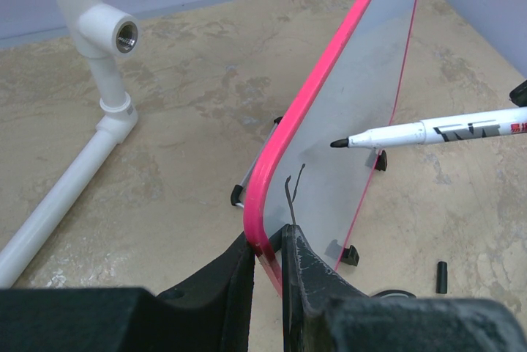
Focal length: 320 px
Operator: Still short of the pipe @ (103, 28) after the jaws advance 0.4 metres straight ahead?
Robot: no
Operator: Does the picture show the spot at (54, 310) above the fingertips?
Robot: No.
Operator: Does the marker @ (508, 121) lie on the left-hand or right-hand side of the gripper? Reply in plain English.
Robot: To line up with the marker @ (508, 121), the gripper must shift right.
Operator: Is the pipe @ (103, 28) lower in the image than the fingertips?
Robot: No.
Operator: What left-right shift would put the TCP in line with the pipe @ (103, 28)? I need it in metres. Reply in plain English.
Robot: The side-to-side move that centers the gripper on the pipe @ (103, 28) is 0.146 metres left.
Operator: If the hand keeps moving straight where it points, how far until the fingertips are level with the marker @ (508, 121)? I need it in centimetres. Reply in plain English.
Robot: Along where the gripper points, the separation between its tips and the marker @ (508, 121) is 1.3 centimetres.
